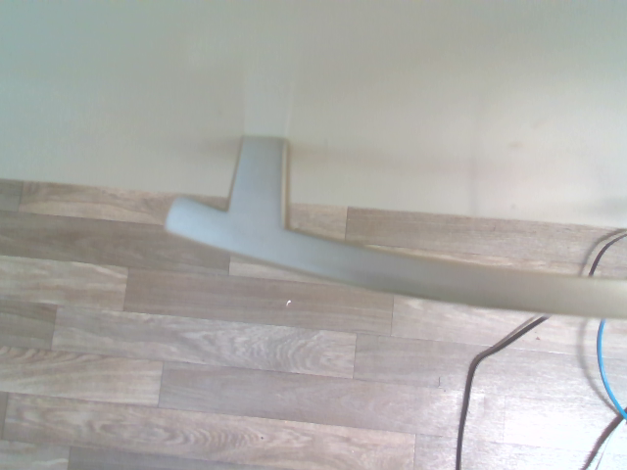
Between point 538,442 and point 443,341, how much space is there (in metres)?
0.191

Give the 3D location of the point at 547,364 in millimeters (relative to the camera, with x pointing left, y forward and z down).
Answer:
(-333, 862, 193)

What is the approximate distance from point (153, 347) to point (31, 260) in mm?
226

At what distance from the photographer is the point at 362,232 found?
888 millimetres

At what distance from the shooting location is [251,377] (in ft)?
2.855

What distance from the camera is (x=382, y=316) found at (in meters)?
0.875

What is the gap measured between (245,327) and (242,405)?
11.2 cm

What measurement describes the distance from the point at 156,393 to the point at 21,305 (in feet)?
0.795

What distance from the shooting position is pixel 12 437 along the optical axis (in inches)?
34.33

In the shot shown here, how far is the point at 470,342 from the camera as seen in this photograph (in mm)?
868

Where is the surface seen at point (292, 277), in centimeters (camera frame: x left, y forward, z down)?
(3.4, 88.4, 7.0)

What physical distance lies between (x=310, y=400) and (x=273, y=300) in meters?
0.155

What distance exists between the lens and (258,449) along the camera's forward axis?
2.817 feet

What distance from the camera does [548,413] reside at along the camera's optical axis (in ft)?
2.804

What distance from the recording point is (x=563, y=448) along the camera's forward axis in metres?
0.849

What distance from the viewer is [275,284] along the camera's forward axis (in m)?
0.883

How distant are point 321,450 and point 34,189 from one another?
0.579m

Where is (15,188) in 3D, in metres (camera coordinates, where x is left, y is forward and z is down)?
(0.455, 0.910, -0.064)
